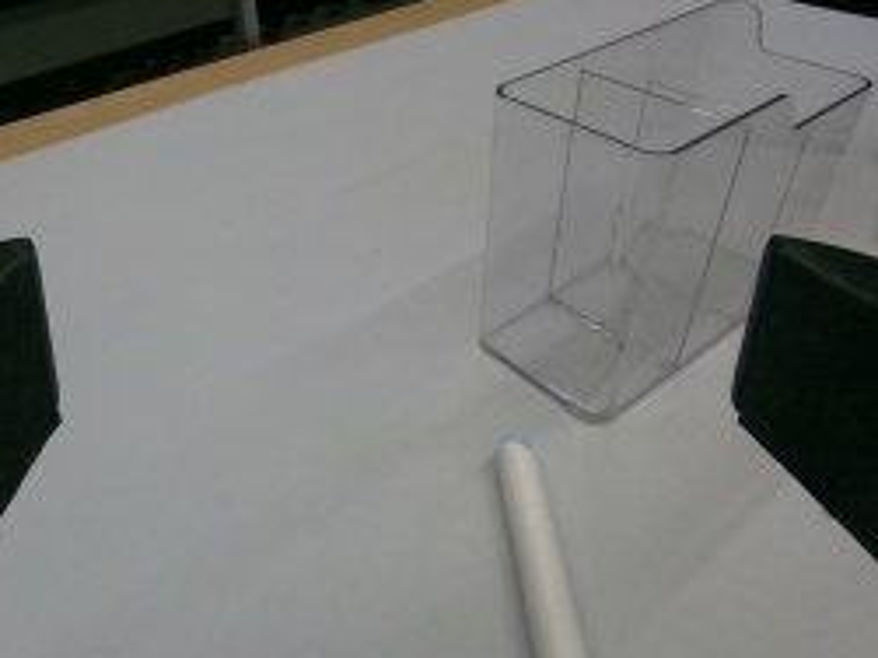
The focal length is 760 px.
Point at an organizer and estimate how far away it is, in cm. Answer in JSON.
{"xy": [739, 138], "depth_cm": 21.3}
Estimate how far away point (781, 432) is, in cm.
8.8
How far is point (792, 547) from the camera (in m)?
0.217
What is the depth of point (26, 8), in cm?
171.1
